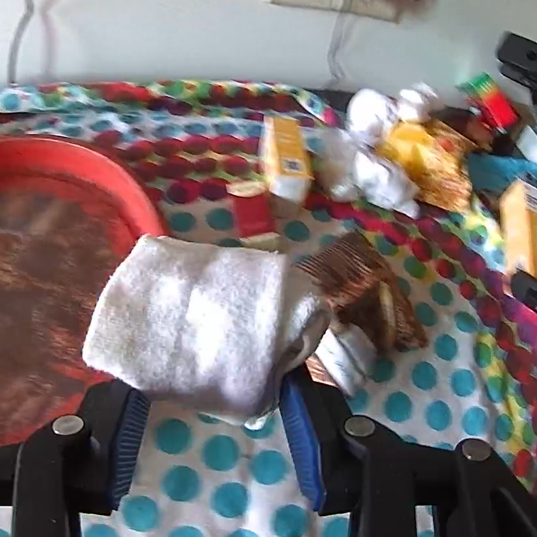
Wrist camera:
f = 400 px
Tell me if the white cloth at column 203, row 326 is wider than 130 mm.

no

